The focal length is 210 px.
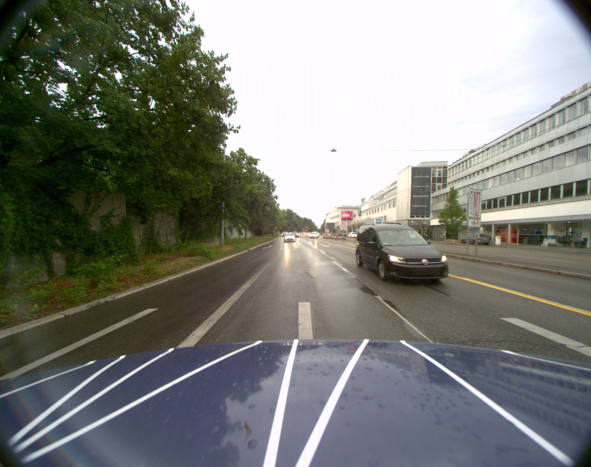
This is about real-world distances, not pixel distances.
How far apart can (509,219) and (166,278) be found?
139ft

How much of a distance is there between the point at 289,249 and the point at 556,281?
53.3ft

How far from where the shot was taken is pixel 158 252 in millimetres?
12781

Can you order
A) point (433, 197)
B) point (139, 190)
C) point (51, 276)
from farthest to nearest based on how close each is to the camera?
point (433, 197) > point (139, 190) > point (51, 276)

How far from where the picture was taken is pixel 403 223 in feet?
187

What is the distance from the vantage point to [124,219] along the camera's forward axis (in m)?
8.86

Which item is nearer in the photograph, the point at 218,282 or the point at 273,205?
the point at 218,282

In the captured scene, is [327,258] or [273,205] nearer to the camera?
[327,258]

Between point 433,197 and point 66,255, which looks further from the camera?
point 433,197

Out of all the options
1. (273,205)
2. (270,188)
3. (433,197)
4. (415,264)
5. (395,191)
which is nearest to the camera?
(415,264)

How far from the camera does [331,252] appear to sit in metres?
15.9

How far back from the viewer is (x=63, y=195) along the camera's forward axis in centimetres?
725

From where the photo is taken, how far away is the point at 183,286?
23.4 feet

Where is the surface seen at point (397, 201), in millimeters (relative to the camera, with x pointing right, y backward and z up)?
(30484, -62992, 10440)

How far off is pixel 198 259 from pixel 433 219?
5742cm

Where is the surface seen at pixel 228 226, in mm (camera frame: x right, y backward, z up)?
(-8673, -26321, 1244)

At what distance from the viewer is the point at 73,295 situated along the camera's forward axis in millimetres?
5255

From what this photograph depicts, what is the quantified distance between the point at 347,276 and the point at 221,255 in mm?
9175

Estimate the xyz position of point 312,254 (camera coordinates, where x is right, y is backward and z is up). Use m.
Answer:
(1.13, -14.80, -1.36)

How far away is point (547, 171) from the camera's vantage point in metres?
27.9

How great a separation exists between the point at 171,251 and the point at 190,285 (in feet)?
24.3

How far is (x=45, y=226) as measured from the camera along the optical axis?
696 centimetres

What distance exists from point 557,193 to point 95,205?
45.6m
